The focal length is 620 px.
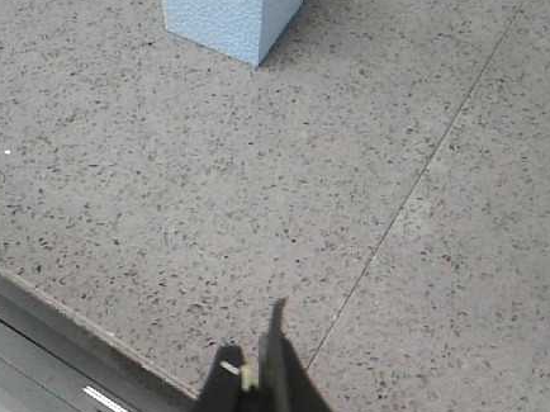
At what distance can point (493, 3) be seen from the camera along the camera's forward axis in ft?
1.30

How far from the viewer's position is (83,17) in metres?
0.36

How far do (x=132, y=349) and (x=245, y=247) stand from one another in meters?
0.07

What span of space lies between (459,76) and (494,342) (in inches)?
6.17

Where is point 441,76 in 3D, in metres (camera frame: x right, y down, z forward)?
(0.093, -0.072, 0.358)

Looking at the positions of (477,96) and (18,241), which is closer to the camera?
(18,241)

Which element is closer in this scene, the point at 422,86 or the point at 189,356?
the point at 189,356

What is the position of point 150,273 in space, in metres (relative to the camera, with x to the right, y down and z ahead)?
(-0.056, 0.030, 0.275)

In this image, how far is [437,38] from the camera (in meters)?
0.37

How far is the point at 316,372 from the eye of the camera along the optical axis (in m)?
0.26

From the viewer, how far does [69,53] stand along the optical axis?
13.45 inches

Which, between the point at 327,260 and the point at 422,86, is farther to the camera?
the point at 422,86

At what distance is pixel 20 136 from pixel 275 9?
0.483 ft

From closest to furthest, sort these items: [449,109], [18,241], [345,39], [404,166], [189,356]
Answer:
[189,356], [18,241], [404,166], [449,109], [345,39]

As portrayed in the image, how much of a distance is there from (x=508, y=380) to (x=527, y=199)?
0.314ft

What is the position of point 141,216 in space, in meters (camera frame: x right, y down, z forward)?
(-0.063, 0.005, 0.291)

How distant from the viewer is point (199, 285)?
10.80 inches

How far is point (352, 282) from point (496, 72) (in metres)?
0.16

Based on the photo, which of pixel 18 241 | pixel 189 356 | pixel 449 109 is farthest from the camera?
pixel 449 109

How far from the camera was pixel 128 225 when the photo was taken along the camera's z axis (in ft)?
0.94

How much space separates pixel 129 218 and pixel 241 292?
64 millimetres

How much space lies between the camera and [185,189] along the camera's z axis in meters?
0.30

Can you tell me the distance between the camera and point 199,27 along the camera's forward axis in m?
0.34
